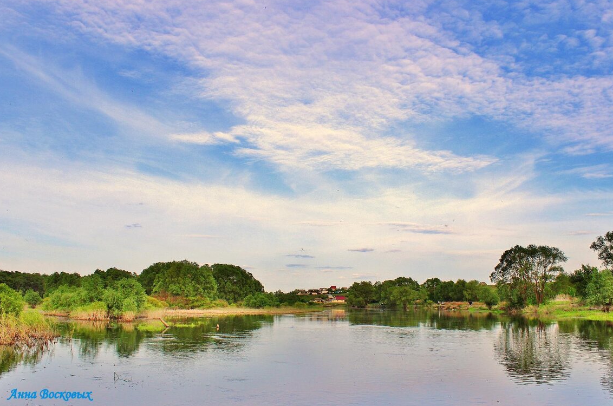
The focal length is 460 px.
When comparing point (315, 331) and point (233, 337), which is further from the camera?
point (315, 331)

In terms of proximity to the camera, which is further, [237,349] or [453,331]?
[453,331]

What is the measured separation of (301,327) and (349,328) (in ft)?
24.6

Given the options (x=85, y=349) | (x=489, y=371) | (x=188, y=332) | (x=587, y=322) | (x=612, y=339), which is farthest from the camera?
(x=587, y=322)

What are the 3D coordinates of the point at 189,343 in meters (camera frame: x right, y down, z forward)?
(-11.43, 13.69, 45.14)

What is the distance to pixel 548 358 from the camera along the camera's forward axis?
118 ft

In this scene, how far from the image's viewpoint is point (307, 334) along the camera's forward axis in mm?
59777

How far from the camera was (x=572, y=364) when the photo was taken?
33.3 m

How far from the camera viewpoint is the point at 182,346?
140 feet

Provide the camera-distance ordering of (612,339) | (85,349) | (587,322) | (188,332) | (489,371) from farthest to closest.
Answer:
(587,322) > (188,332) > (612,339) > (85,349) > (489,371)

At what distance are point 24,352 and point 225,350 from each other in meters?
15.7

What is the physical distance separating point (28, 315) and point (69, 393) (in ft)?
81.5

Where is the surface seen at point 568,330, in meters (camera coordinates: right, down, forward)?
(33.24, 16.17, 58.46)

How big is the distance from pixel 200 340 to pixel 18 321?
54.5 ft

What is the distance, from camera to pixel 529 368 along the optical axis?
3262 centimetres

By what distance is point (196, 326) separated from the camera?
2670 inches

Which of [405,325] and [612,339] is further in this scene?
[405,325]

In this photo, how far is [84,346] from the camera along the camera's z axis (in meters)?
41.1

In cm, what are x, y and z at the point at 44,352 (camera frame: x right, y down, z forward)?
(-2078, 1185, 3675)

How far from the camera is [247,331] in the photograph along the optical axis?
62.3 meters

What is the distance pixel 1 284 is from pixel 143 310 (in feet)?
128

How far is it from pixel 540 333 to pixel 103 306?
2392 inches

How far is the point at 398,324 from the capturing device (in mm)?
78385
